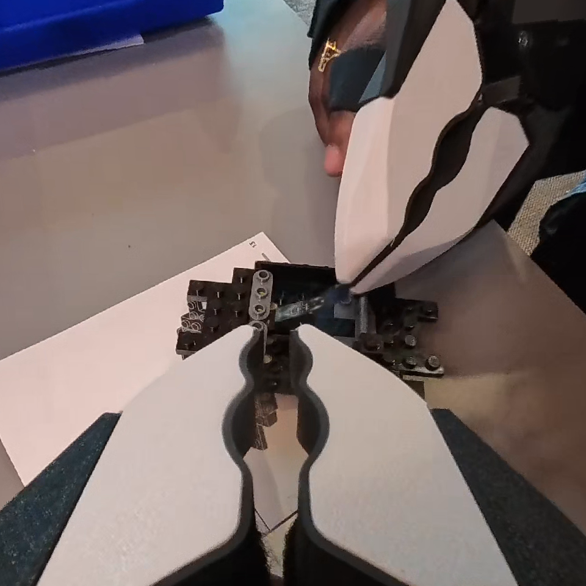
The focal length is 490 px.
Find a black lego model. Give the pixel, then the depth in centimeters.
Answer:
(218,317), 18.6 centimeters

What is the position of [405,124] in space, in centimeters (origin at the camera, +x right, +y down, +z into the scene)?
(3.4, -5.0, 16.3)

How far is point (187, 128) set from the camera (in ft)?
0.87

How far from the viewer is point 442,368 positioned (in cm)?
18.3

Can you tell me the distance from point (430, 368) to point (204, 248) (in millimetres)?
107

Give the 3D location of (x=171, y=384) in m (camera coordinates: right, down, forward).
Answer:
(-0.026, 0.020, 0.101)

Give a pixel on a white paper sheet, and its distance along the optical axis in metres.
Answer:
(85, 375), 0.175 metres

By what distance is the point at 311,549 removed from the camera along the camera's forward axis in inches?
2.66

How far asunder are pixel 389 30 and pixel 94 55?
199 millimetres

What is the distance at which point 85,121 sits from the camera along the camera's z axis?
26.1 centimetres

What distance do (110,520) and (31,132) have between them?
237 millimetres

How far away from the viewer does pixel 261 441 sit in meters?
0.16

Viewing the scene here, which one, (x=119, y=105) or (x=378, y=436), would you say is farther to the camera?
(x=119, y=105)

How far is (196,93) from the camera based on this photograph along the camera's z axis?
0.28m

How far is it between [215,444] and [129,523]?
2.0 centimetres

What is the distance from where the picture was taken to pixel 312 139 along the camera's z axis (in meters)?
0.27

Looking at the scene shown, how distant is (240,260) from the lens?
0.21 metres
